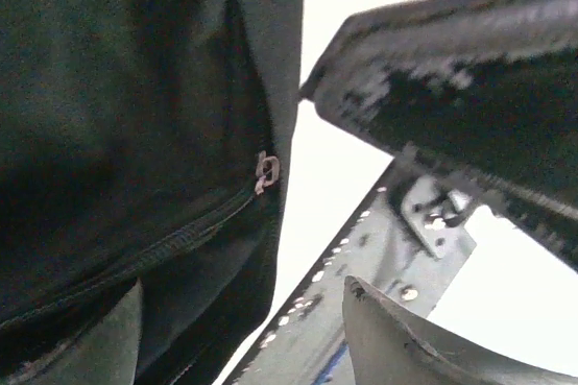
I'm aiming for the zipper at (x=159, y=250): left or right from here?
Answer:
left
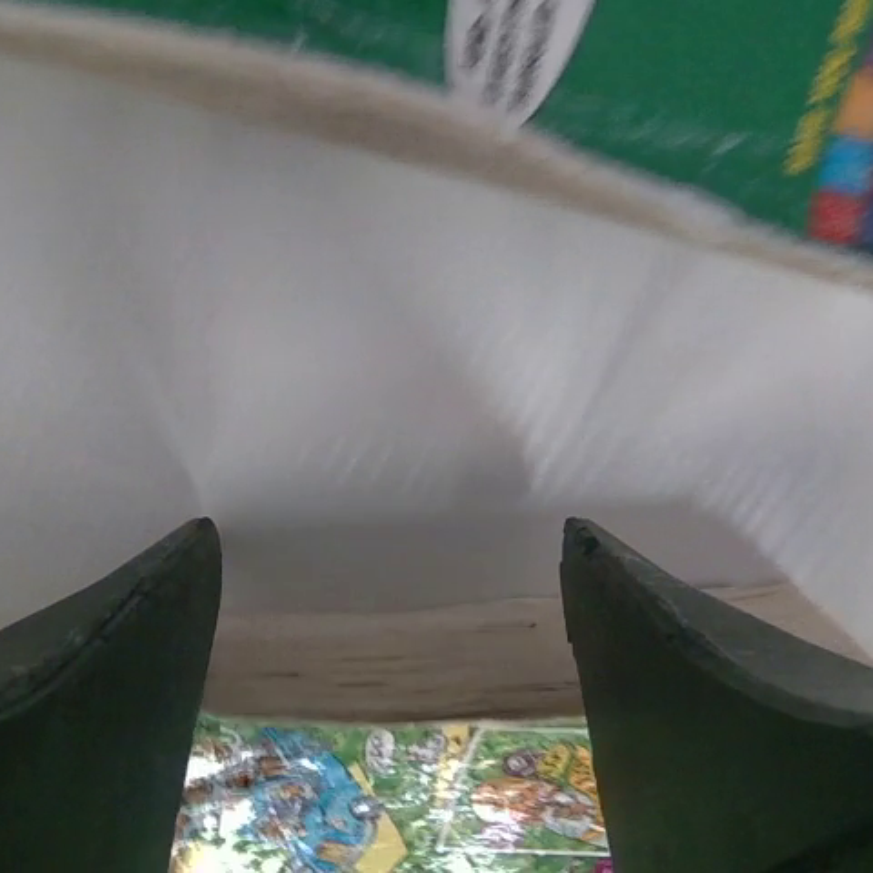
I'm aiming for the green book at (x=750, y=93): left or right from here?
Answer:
right
